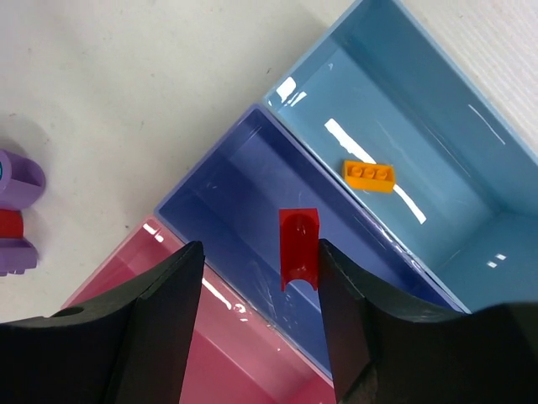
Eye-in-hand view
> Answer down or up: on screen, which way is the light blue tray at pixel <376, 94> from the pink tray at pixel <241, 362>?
up
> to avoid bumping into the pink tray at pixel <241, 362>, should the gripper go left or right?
right
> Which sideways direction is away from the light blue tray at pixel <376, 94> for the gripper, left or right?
left
